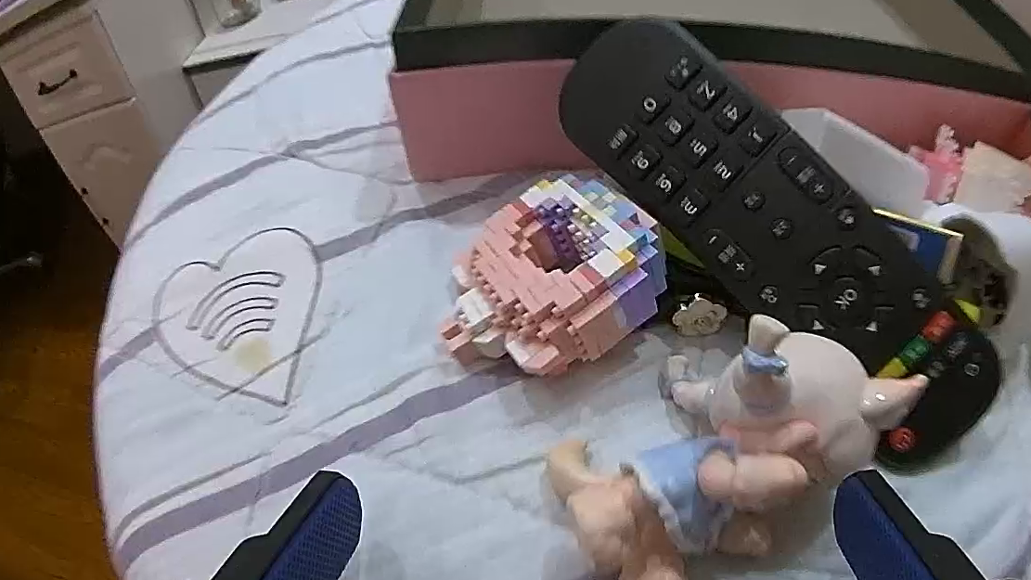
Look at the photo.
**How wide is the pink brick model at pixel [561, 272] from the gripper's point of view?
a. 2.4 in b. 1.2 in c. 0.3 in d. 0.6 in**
a

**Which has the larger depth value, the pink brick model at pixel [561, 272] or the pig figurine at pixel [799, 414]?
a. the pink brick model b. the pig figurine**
a

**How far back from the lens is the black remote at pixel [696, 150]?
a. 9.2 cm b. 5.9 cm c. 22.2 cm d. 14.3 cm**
d

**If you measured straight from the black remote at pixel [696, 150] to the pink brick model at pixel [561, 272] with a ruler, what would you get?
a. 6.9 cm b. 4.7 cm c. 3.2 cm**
b

